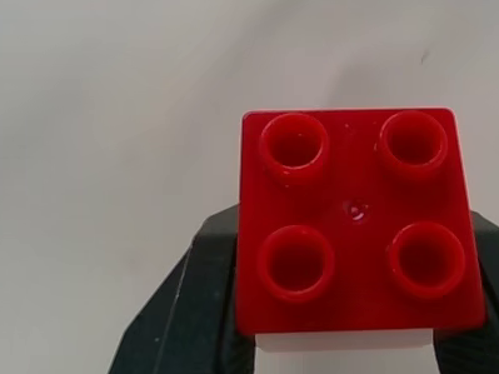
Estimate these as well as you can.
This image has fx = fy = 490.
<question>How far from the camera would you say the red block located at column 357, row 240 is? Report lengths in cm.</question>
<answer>The camera sees the red block located at column 357, row 240 at a depth of 6.8 centimeters.</answer>
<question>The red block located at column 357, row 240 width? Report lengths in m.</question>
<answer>Edge to edge, the red block located at column 357, row 240 spans 0.033 meters.</answer>
